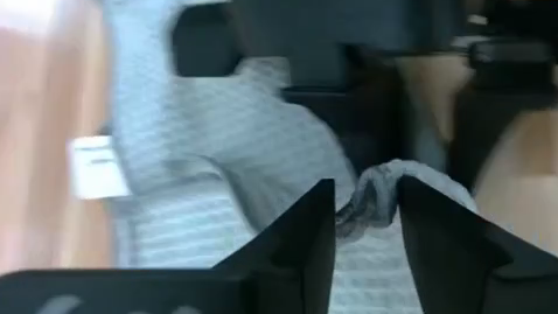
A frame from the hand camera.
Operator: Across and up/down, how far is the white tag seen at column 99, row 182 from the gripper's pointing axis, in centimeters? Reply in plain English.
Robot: Go 14.7 cm left and 5.1 cm down.
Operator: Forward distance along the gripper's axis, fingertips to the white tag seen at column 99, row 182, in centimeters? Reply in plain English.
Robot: The white tag seen at column 99, row 182 is 10.2 cm ahead.
